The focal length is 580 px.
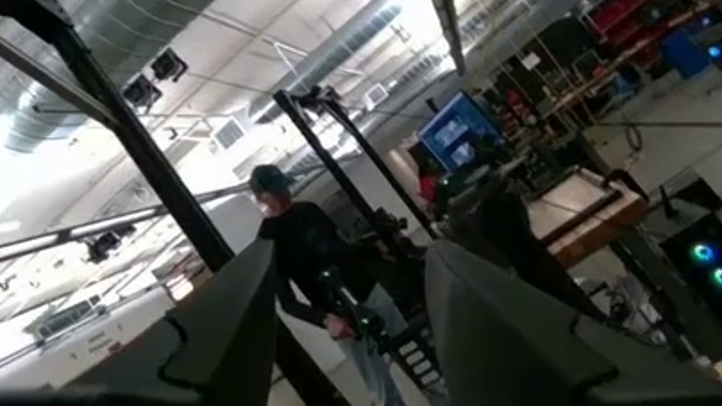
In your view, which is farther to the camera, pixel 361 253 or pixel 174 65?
pixel 174 65

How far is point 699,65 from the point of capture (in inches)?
227.46

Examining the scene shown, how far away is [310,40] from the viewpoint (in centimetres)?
531.6

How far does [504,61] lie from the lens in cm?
571.6

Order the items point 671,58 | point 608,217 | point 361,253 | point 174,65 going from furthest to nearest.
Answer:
1. point 671,58
2. point 174,65
3. point 361,253
4. point 608,217

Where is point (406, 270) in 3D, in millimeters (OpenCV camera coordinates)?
(181, 279, 2470)

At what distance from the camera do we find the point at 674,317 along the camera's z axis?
7.317ft

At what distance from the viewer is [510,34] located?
5.692 m

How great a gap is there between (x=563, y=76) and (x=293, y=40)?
263.7 centimetres

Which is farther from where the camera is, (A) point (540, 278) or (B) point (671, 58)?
(B) point (671, 58)

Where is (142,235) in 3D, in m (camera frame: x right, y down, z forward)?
(-2.117, 0.309, 5.430)

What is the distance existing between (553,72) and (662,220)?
3.410 m

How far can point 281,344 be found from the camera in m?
0.826

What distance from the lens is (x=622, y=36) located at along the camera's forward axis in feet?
18.747

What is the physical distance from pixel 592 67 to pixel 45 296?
5511mm

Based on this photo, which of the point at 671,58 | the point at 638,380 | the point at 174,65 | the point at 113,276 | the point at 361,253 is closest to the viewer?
the point at 638,380

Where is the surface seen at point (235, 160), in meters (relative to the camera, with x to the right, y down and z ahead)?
(-1.202, -0.410, 5.391)

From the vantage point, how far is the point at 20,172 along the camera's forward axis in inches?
122.78

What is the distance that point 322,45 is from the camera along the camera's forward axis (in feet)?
17.618

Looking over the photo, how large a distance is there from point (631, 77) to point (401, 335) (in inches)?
186.94

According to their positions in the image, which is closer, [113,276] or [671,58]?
[113,276]

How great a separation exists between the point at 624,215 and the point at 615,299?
1198 mm

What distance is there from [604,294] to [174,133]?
3.562 meters
